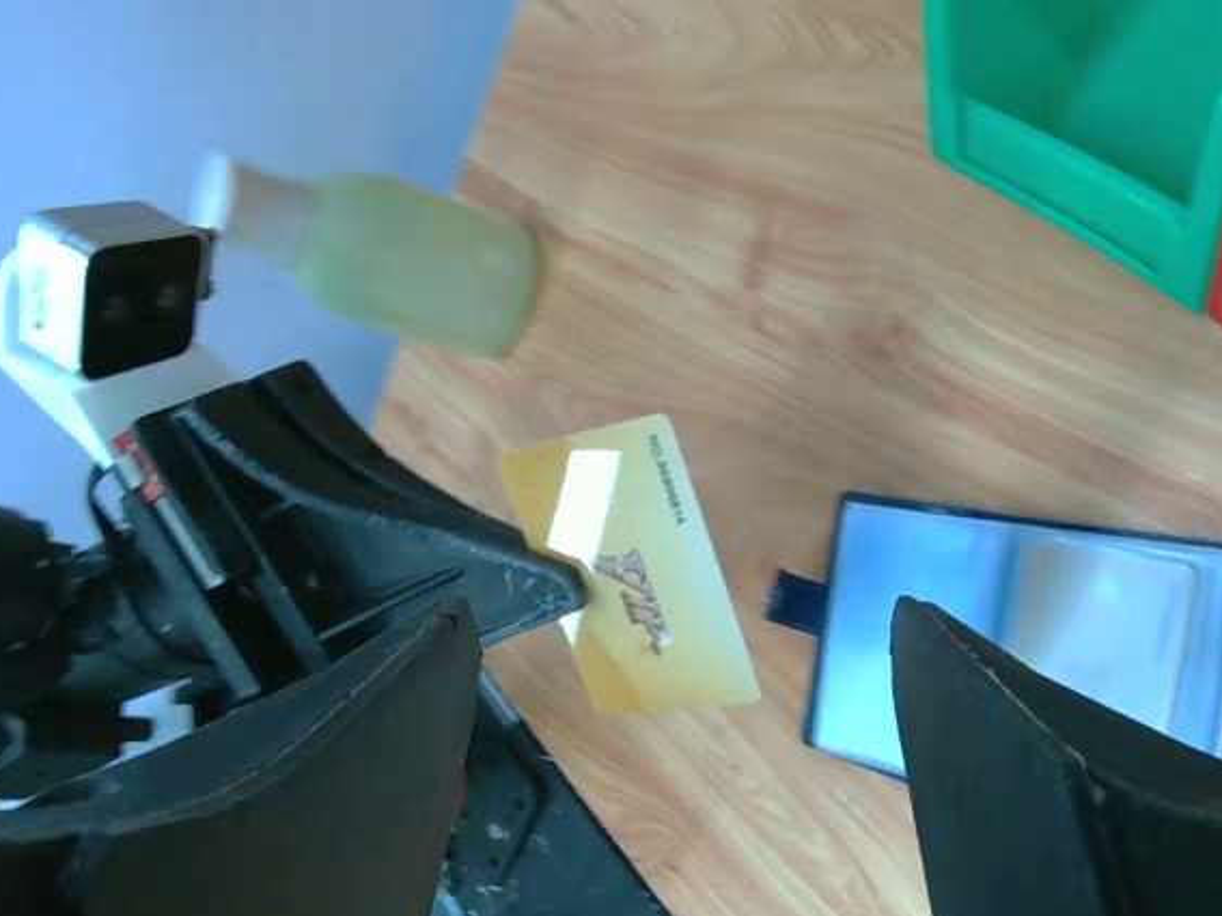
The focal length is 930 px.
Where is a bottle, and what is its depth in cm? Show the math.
Pixel: (408, 259)
Opposite edges: (197, 190), (533, 302)
Size in pixels = sqrt((533 - 197)^2 + (302 - 190)^2) = 354 px
Actual size: about 18.7 cm
Depth = focal length * actual size / size in pixels = 930 * 18.7 / 354 = 49.1 cm
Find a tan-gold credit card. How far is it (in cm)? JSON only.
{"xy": [600, 486], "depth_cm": 24.4}
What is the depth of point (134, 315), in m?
0.26
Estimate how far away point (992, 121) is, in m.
0.31
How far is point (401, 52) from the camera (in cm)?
64.8
